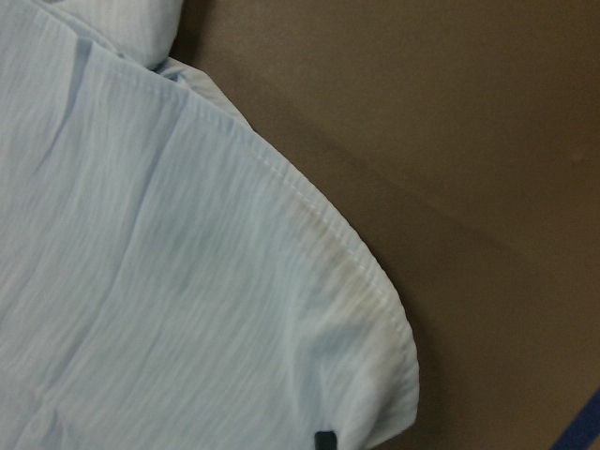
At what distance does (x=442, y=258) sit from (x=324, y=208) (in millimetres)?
50

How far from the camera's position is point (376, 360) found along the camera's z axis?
14.5cm

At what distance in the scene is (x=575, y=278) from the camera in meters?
0.158

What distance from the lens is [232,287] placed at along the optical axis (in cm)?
18.4

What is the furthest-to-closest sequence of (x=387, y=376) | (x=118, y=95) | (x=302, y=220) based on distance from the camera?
(x=118, y=95) → (x=302, y=220) → (x=387, y=376)

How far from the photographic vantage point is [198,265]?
0.615 feet

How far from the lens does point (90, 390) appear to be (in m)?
0.197

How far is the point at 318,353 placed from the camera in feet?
0.508

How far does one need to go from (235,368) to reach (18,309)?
112mm

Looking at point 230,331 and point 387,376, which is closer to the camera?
point 387,376

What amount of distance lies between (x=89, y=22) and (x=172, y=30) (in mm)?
44

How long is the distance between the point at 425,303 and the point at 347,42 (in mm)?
109

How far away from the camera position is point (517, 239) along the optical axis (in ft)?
0.533

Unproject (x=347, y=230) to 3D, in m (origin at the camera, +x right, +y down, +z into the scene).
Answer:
(0.017, 0.002, 0.164)

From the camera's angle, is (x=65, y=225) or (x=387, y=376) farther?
(x=65, y=225)

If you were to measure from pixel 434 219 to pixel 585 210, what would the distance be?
53 mm

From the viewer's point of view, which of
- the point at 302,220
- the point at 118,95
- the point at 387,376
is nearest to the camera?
the point at 387,376

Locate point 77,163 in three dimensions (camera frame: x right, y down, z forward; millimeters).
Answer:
(-102, -27, 198)

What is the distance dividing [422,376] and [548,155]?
9.7 cm

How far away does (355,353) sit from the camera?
0.148 metres

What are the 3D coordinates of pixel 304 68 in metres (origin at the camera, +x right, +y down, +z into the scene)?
(0.001, -0.064, 0.180)

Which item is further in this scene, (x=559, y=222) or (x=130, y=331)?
(x=130, y=331)

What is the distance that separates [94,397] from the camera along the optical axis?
19.7 centimetres
